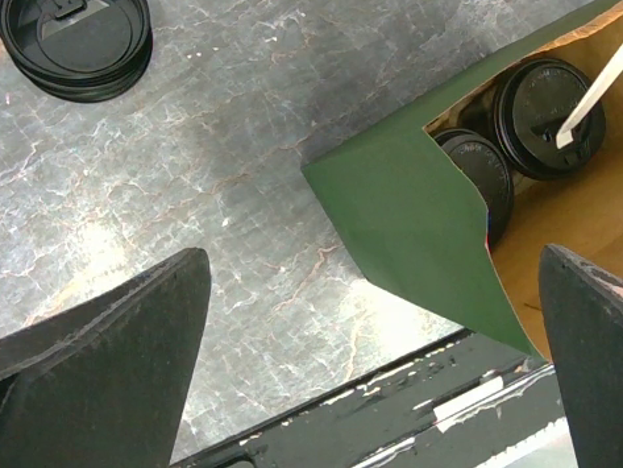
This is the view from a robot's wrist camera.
required lateral move for the black lid at 73,24: Left
estimated depth of the black lid at 73,24: 379 millimetres
